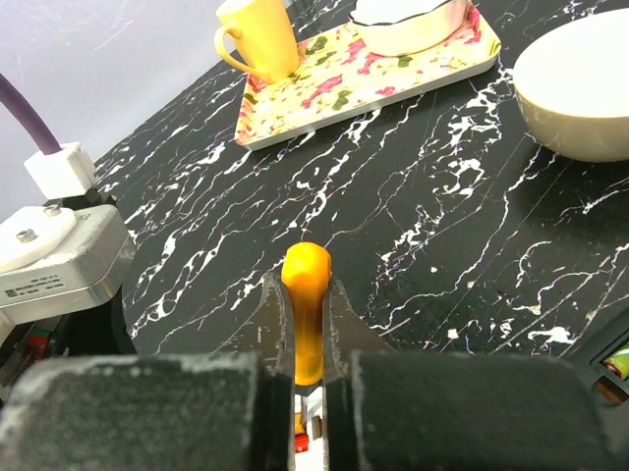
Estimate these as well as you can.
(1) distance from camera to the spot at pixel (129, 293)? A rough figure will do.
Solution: 37cm
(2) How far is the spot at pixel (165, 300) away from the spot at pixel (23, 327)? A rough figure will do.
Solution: 19cm
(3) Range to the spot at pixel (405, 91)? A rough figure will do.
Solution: 39cm
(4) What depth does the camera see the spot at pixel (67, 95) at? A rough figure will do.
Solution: 58cm
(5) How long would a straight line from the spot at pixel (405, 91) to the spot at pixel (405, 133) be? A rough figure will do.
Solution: 5cm
